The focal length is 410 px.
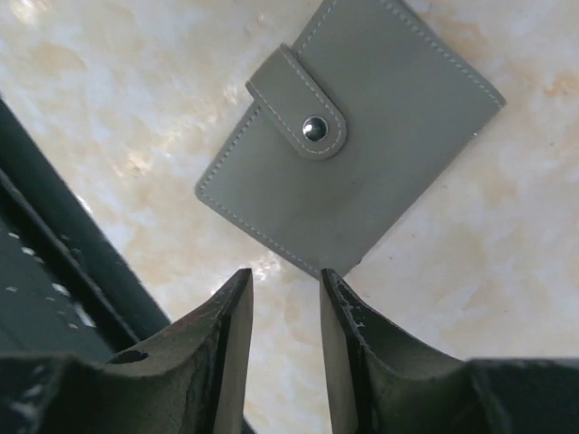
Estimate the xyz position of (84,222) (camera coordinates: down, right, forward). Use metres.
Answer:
(0.003, -0.098, 0.195)

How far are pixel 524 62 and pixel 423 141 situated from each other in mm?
55

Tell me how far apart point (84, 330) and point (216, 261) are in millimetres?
81

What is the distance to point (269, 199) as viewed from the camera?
0.545 ft

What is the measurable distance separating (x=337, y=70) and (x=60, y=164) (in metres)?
0.13

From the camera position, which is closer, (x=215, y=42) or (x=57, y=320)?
(x=215, y=42)

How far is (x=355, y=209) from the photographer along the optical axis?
166mm

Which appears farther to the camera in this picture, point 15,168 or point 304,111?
point 15,168

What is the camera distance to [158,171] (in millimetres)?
183

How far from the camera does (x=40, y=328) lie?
0.21m

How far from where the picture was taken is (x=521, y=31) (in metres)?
0.16

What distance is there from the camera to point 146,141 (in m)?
0.18

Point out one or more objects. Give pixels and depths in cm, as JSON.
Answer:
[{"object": "card holder", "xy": [350, 170], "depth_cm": 16.1}]

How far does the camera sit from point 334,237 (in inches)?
6.71

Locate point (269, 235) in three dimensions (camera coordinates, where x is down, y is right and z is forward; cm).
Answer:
(0.8, -0.8, 17.1)

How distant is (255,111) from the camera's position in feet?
0.52

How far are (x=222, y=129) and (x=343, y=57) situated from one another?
2.35 inches

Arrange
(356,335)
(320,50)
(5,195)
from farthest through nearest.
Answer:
(5,195)
(320,50)
(356,335)
